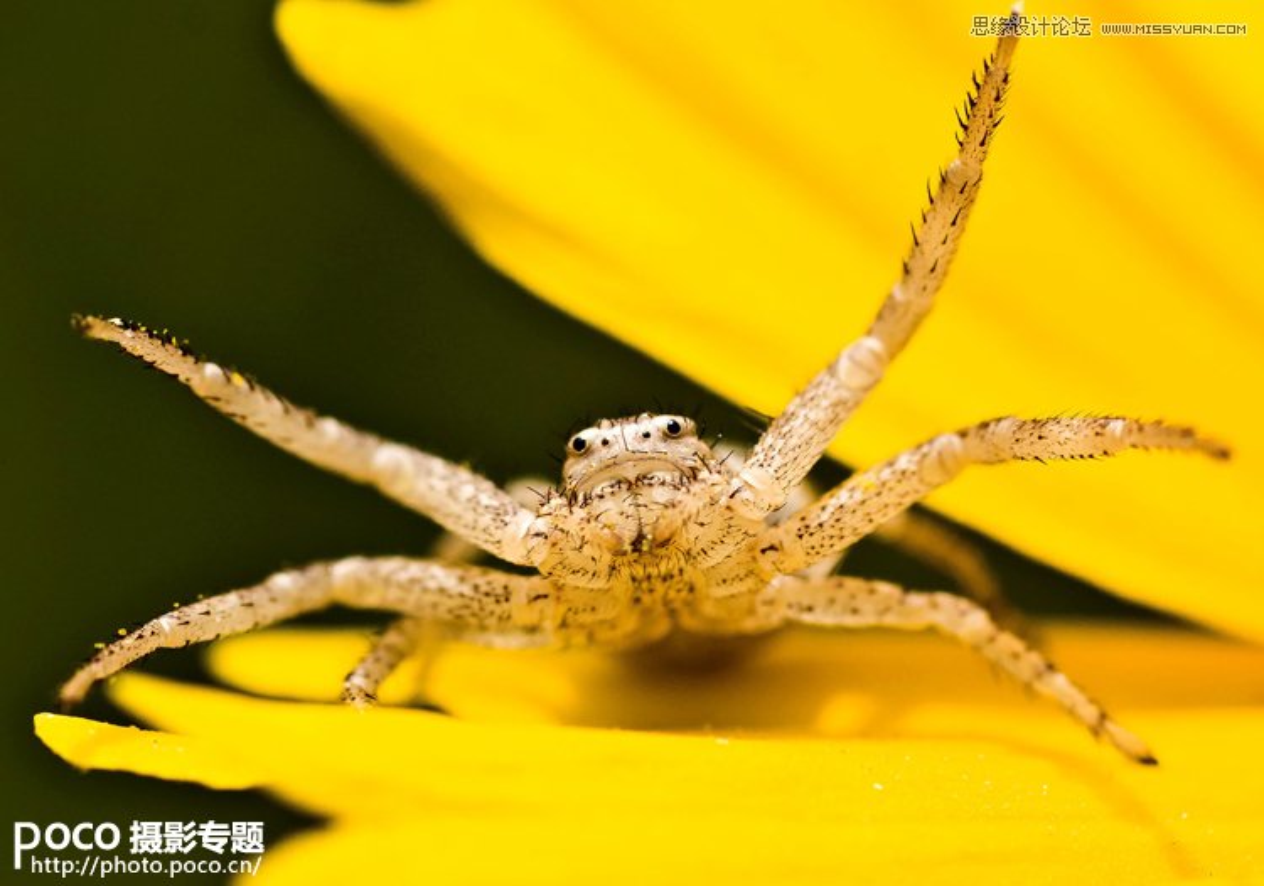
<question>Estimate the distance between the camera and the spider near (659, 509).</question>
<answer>3.5 centimetres</answer>
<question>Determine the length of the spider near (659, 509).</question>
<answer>1.5 centimetres</answer>
